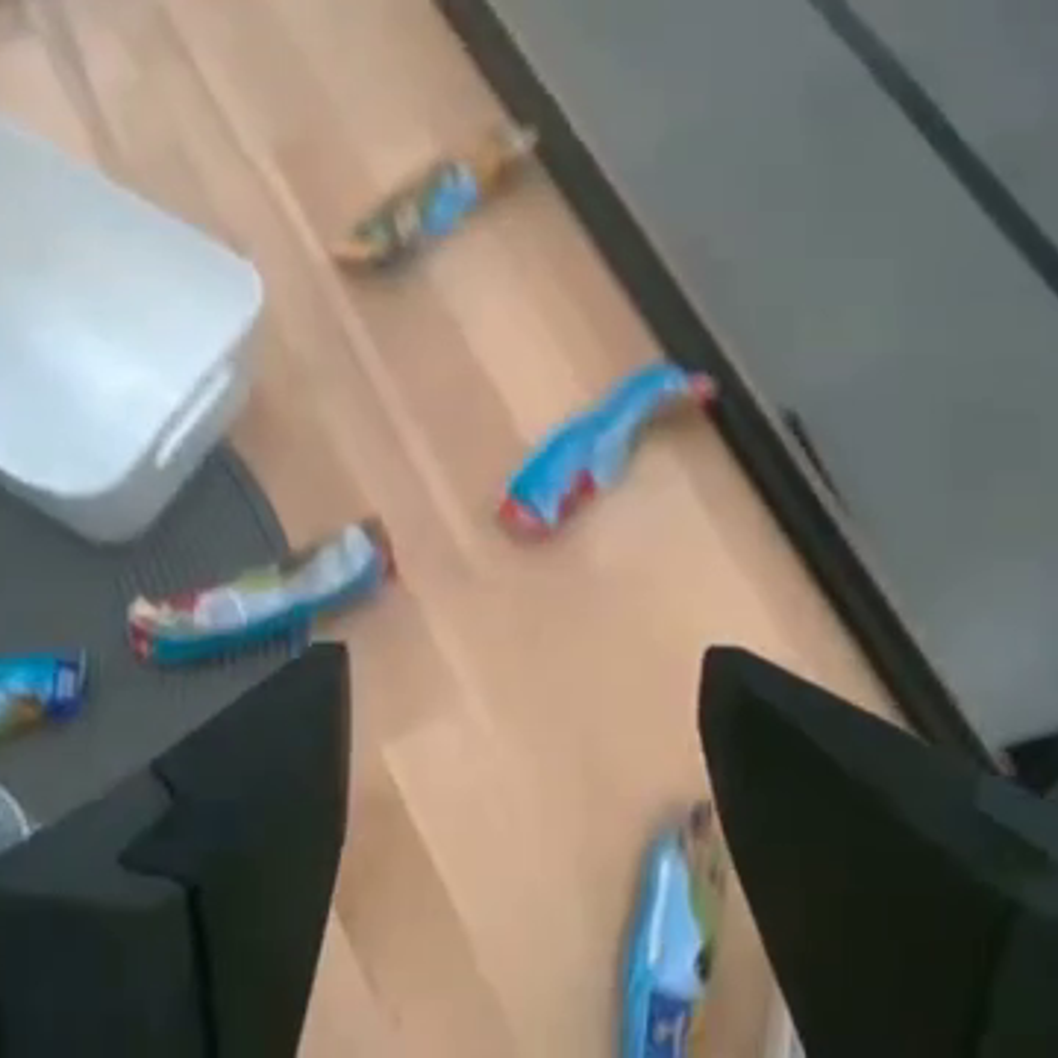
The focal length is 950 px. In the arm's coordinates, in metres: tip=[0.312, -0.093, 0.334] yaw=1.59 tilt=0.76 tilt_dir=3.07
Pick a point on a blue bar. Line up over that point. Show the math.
Blue bar: pixel (665, 947)
Going straight down, the gripper lands at: (388, 862)
Offset right in the picture ≈ 0.120 m
Offset up in the picture ≈ -0.035 m
Picture right, in the arm's axes = (cos(yaw), sin(yaw)) = (cos(1.59), sin(1.59)) = (-0.019, 1.000)
Picture up, in the arm's axes = (-sin(yaw), cos(yaw)) = (-1.000, -0.019)
Move = offset right · picture right + offset up · picture up = 0.120 · (-0.019, 1.000) + (-0.035) · (-1.000, -0.019) = (0.033, 0.121) m
Target = tip + move = (0.312, -0.093) + (0.033, 0.121) = (0.345, 0.028) m
Distance to move = √(0.033² + 0.121²) = 0.125 m
Lined up already (within 0.02 m)? 0.125 ≥ 0.02, so no
